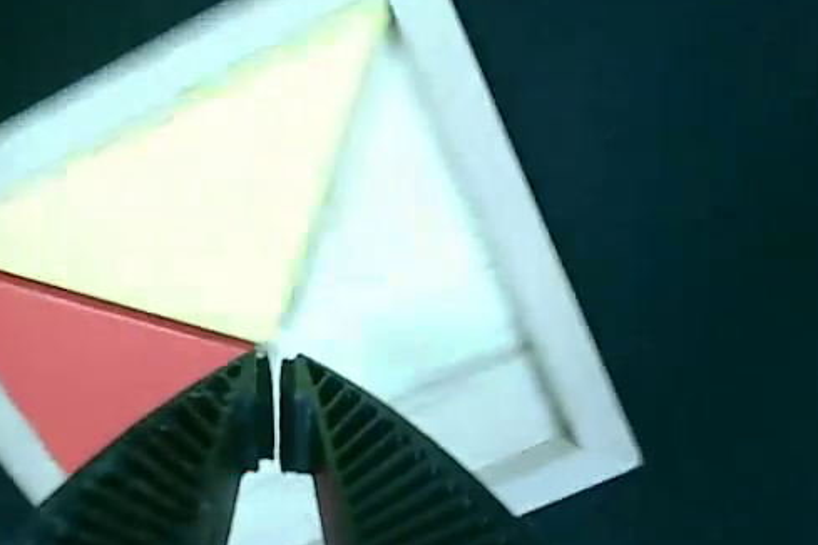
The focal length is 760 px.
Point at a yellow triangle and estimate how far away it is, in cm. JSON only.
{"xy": [179, 223], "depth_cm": 14.3}
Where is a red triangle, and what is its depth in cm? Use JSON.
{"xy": [84, 365], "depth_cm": 15.0}
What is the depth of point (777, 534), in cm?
18.4
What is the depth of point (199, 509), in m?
0.095
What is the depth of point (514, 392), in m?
0.162
